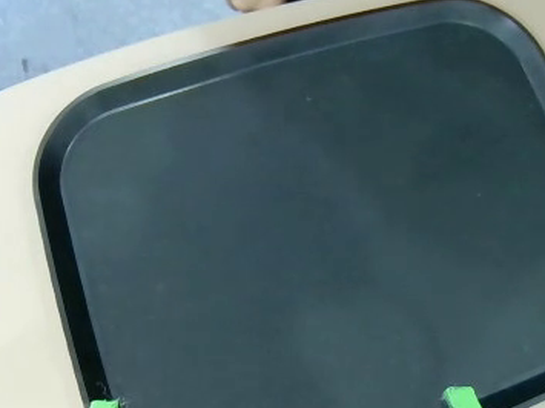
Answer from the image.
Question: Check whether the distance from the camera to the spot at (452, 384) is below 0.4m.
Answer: Yes

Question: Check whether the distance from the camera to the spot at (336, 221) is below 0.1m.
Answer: No

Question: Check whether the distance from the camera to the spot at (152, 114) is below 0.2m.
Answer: No

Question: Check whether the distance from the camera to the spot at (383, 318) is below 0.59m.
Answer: Yes

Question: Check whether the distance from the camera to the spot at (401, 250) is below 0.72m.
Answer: Yes

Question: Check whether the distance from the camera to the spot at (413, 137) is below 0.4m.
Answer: Yes

